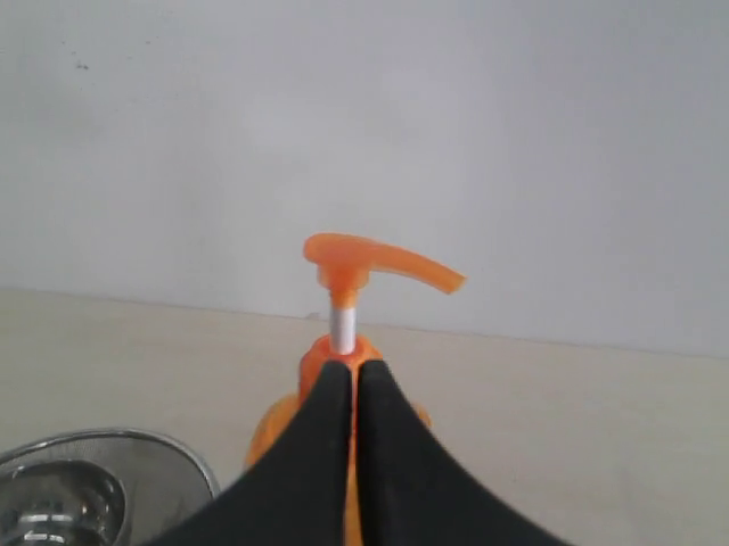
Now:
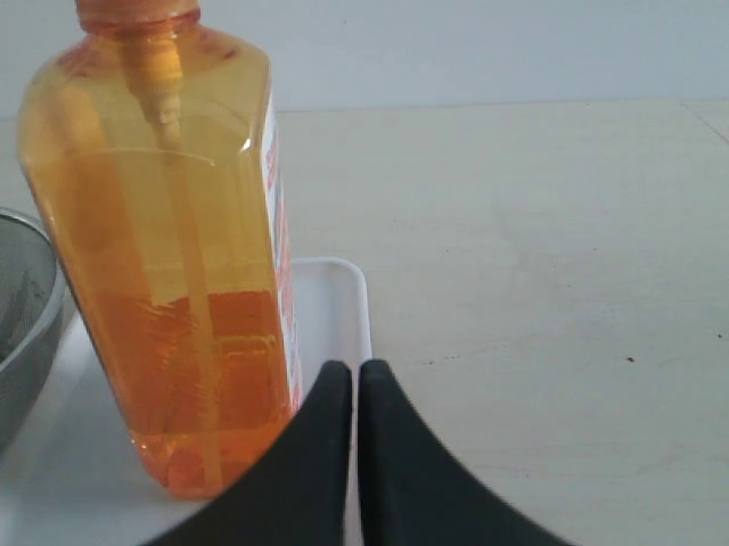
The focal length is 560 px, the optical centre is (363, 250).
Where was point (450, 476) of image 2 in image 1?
on the gripper
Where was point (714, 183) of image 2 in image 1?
out of view
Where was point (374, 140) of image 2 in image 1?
[492, 379]
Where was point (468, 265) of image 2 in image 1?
out of view
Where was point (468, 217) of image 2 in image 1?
[586, 495]
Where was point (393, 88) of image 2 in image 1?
[514, 327]
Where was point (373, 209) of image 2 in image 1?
[487, 466]
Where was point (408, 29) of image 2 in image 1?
[533, 280]
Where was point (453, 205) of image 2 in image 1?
[570, 475]
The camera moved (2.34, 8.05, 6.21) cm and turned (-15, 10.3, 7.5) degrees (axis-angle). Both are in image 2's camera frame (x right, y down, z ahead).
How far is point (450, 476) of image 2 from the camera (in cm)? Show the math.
Match in image 1: it moves with the camera, so can't triangulate
Estimated depth ≈ 7.5 cm
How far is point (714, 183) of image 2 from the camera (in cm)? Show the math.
Match in image 1: out of view, so can't triangulate
Estimated depth ≈ 50.9 cm
